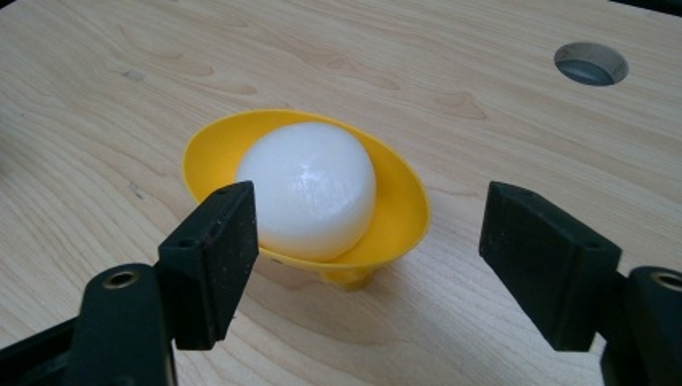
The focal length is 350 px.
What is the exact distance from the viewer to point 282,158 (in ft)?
0.520

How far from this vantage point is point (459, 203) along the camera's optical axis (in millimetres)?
212

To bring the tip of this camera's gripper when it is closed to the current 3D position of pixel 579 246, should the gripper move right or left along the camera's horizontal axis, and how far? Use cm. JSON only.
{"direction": "right", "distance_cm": 3.7}

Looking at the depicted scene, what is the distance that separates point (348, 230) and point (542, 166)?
147 mm

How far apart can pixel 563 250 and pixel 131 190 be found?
0.254m

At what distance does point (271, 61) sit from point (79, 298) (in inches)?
8.59

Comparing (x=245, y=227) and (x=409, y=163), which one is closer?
(x=245, y=227)

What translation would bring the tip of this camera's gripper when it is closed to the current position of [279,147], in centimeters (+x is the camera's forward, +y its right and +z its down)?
(5.1, -3.7, -2.8)

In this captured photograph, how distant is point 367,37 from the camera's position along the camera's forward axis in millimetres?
302

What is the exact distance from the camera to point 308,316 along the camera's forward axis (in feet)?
0.609

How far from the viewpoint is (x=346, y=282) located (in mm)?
182

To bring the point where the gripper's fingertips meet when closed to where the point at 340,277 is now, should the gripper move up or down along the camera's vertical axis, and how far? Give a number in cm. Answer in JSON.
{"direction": "down", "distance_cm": 3.7}

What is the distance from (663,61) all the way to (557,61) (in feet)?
0.226

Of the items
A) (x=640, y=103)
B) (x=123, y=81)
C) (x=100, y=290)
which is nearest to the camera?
(x=100, y=290)

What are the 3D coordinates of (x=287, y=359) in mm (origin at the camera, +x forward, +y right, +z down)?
(176, -27, 84)

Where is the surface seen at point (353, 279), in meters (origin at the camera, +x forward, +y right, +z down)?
(0.180, 0.007, 0.044)

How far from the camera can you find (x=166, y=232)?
22.0cm

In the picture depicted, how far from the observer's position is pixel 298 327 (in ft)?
0.600

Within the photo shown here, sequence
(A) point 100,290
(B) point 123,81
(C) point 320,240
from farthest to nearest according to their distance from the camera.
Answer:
(B) point 123,81 > (C) point 320,240 > (A) point 100,290

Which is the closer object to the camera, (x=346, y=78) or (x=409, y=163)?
(x=409, y=163)

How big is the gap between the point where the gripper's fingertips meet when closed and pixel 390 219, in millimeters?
58

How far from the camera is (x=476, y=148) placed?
0.232 metres

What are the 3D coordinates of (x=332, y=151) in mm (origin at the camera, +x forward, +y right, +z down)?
(159, -4, -18)

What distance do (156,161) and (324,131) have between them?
0.490ft

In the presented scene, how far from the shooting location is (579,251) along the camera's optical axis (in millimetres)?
67

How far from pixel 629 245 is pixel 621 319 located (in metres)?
0.164

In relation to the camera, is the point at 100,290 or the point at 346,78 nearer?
the point at 100,290
